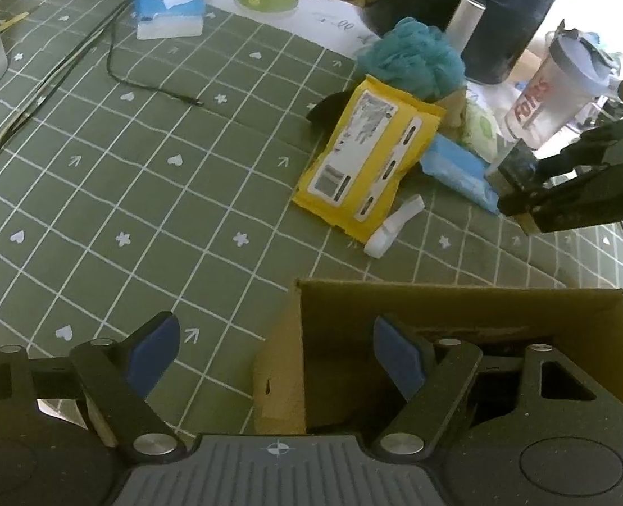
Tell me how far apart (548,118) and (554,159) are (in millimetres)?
204

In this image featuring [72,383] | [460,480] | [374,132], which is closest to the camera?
[460,480]

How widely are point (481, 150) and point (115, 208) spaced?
16.20 inches

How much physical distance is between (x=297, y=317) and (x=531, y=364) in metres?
0.11

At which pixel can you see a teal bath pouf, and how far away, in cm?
(416,55), 40.6 cm

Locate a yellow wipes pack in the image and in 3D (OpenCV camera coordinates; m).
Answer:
(371, 154), at (0.053, -0.085, 0.356)

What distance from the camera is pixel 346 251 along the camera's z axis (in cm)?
38.5

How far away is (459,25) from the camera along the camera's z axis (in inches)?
16.63

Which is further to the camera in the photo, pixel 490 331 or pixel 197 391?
pixel 197 391

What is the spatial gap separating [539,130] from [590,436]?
53.2 cm

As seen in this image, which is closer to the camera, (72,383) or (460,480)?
(460,480)

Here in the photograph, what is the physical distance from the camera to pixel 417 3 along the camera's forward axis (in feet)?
1.51

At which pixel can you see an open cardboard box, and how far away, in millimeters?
(467, 300), 213 millimeters

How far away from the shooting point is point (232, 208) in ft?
1.23

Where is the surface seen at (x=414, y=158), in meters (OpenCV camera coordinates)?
(0.093, -0.083, 0.360)

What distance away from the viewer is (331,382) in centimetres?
32.6

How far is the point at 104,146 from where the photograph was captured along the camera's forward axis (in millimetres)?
366

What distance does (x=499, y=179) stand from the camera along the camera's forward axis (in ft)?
1.02

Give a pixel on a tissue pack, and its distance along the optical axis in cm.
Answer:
(173, 13), 42.2 cm

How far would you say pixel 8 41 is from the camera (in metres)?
0.39

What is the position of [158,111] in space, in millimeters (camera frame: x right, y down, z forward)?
(-158, -146, 397)
